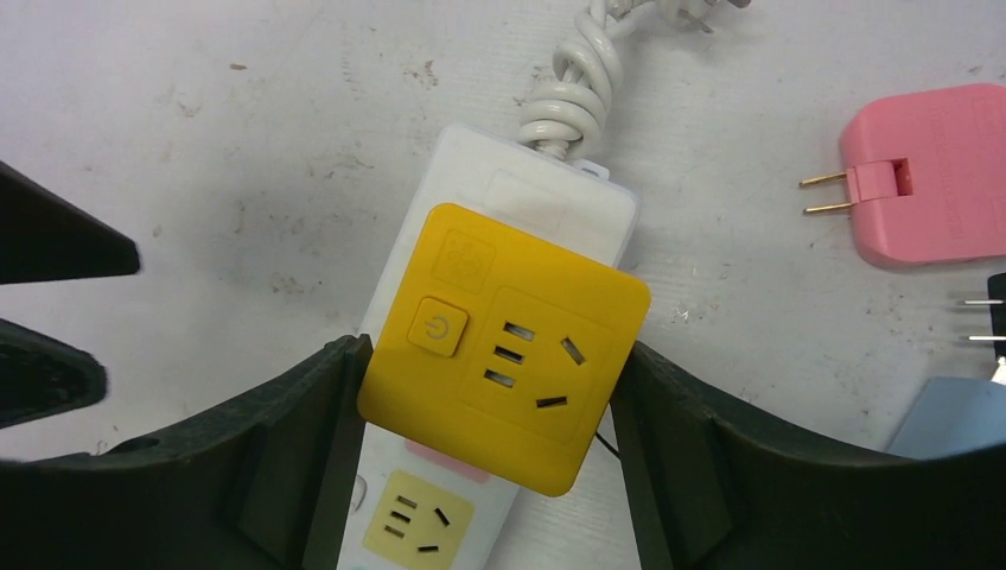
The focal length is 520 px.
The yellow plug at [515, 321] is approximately 6 cm in width.
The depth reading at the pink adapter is 19 cm.
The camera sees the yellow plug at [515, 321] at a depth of 12 cm.
